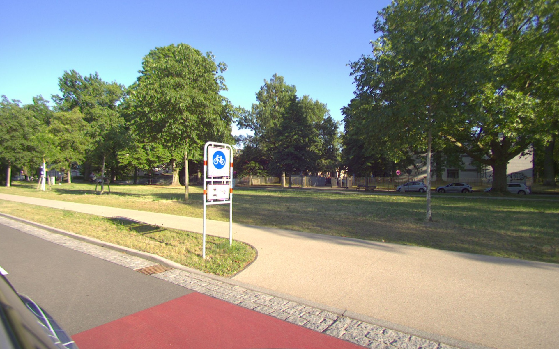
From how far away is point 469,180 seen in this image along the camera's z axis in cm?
5810

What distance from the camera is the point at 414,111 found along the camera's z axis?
338 inches

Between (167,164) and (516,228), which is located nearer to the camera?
(516,228)

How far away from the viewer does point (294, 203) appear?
1860 cm

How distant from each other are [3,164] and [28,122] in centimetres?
520

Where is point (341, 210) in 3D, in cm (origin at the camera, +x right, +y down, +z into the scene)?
(299, 165, 1314)

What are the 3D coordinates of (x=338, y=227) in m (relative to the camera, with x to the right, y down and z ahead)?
(1.87, 1.55, 8.62)

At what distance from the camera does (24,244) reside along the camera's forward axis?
301 inches

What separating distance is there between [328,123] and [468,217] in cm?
4584

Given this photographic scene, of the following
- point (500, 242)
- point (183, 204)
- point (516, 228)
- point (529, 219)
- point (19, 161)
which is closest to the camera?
point (500, 242)

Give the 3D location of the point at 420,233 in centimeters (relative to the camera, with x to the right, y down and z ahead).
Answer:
(375, 150, 747)

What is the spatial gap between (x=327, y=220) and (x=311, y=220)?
0.57 m

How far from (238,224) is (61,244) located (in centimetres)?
492

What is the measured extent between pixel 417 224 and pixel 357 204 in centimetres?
885

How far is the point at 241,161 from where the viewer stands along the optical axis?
6763cm

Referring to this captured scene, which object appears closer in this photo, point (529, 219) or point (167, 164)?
point (529, 219)

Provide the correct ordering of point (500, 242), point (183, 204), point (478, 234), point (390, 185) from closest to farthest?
1. point (500, 242)
2. point (478, 234)
3. point (183, 204)
4. point (390, 185)

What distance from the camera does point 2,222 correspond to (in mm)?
11057

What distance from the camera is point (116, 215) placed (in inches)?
510

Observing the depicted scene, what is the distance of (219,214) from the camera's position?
11702 mm

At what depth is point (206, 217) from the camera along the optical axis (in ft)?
37.2

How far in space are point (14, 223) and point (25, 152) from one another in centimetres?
2862

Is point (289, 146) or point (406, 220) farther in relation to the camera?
point (289, 146)
